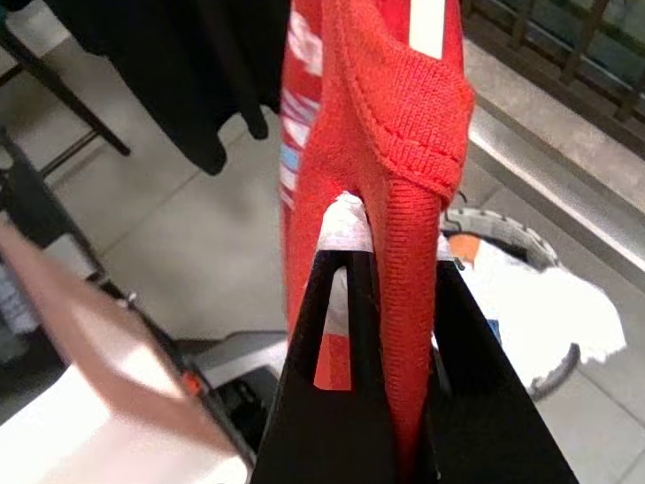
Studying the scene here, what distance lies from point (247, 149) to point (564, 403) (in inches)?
38.35

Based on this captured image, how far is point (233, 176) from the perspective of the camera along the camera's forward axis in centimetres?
151.4

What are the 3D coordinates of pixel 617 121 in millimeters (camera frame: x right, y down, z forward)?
(520, -213, 1009)

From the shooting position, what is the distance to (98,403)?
267 millimetres

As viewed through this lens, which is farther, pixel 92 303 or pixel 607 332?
pixel 607 332

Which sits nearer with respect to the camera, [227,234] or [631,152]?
[631,152]

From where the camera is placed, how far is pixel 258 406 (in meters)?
1.063

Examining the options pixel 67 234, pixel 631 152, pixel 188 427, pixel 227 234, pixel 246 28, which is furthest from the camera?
pixel 227 234

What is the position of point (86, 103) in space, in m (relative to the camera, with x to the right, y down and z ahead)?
(-0.702, -0.411, 1.696)

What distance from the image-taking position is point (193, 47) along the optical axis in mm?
725

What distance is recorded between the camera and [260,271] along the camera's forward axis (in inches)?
54.84

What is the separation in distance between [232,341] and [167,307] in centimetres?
36.6

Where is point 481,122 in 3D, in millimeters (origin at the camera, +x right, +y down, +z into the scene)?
(340, -258, 1235)

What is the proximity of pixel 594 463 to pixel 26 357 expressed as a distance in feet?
3.647

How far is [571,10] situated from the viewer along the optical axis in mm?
1008

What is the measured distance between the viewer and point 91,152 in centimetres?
162.3

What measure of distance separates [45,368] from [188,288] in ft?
3.813

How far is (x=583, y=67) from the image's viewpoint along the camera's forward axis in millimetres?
1060

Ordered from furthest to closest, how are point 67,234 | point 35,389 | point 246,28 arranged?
point 246,28 > point 67,234 > point 35,389

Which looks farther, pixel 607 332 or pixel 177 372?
pixel 607 332

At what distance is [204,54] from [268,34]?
0.295 ft

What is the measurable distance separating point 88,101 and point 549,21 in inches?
50.59

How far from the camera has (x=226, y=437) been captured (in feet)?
1.581
